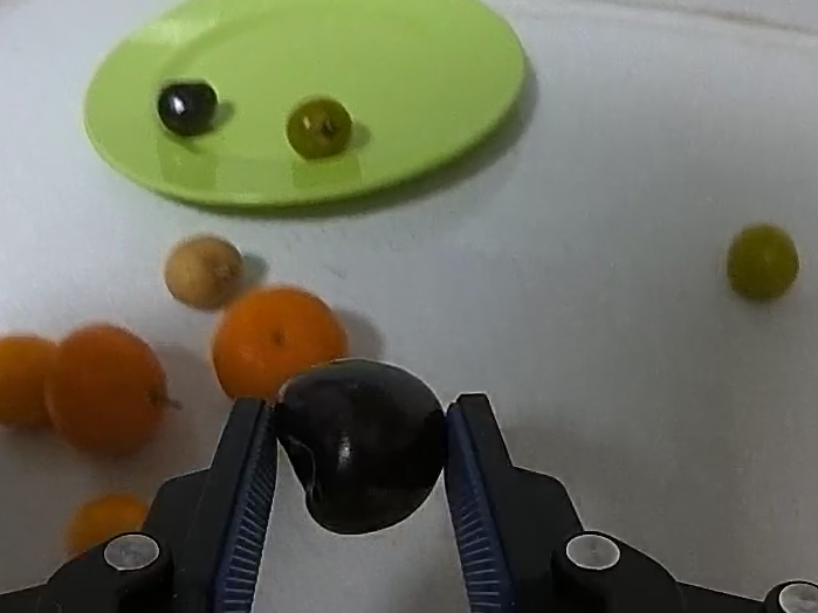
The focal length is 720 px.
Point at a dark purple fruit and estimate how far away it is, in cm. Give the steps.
Location: (364, 445)
Opposite edges: (294, 470), (444, 412)
Apparent size = √((444 − 294)² + (470 − 412)²) = 161 px
Actual size ≈ 2.6 cm
Distance = focal length × actual size / apparent size = 720 × 2.6 / 161 = 11.6 cm
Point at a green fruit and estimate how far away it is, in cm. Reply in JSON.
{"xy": [762, 261], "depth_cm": 23.0}
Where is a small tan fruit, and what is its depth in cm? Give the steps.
Location: (204, 269)
Opposite edges: (186, 303), (219, 237)
Apparent size = √((219 − 186)² + (303 − 237)²) = 74 px
Actual size ≈ 2.6 cm
Distance = focal length × actual size / apparent size = 720 × 2.6 / 74 = 25.3 cm
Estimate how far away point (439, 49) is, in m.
0.367
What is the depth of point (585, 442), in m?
0.208
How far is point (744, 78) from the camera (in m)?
0.353
